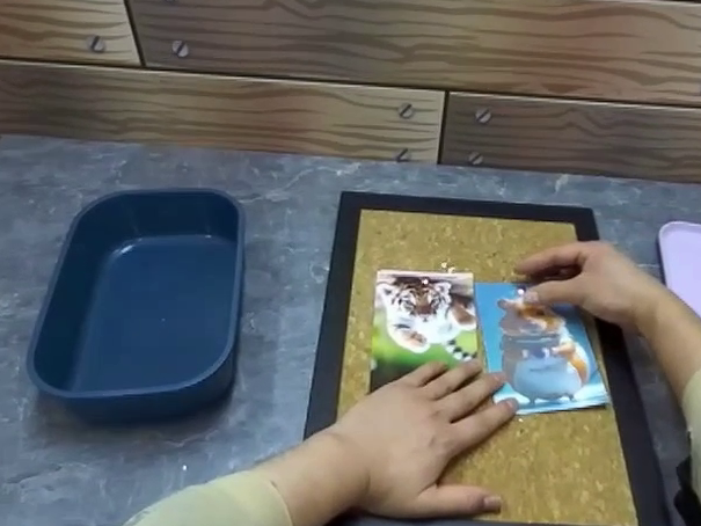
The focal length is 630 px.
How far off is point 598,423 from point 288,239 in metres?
0.380

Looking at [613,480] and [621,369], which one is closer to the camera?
[613,480]

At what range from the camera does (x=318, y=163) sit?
810mm

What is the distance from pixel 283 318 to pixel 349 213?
15.0cm

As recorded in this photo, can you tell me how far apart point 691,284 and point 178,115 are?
63.8 cm

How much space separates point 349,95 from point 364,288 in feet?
0.831

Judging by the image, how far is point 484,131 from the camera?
77.5 cm

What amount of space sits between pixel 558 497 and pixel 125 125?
660mm

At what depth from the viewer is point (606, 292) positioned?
0.555 m

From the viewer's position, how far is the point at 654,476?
509 mm

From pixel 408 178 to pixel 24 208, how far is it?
445mm

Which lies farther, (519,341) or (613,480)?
(519,341)

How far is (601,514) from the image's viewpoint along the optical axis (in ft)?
1.610

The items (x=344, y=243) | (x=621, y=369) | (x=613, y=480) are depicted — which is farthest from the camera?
(x=344, y=243)

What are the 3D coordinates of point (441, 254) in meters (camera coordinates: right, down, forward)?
(0.101, -0.009, 0.685)

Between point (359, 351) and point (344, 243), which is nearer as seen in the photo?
point (359, 351)

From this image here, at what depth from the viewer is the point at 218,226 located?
2.350ft

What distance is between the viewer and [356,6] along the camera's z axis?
0.676 meters

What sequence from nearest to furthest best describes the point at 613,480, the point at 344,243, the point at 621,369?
the point at 613,480 < the point at 621,369 < the point at 344,243

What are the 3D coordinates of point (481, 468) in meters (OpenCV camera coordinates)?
(0.111, 0.173, 0.523)

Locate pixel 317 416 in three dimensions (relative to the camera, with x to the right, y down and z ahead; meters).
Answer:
(-0.027, 0.134, 0.555)

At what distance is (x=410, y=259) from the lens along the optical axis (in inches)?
26.79

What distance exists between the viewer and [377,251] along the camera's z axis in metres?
0.688
